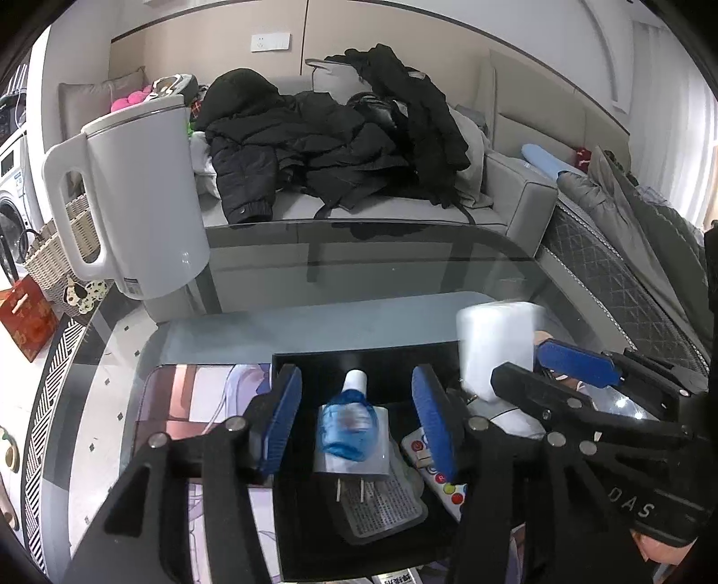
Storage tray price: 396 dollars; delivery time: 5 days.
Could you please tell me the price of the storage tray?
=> The storage tray's price is 396 dollars.
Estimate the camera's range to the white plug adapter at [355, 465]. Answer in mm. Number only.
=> 126
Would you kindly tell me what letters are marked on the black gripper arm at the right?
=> The letters "DAS" are marked on it.
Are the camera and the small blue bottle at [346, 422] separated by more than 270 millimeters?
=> no
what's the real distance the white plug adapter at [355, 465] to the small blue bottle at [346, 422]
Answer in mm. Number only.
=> 24
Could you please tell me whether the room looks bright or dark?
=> The room looks bright, with light coming through the pale curtain on the right.
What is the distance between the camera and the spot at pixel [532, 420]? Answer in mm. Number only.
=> 127
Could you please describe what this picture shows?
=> It shows black grippers with blue pads over a glass table holding a black tray of small items and a white pitcher, with dark jackets piled on a sofa behind.
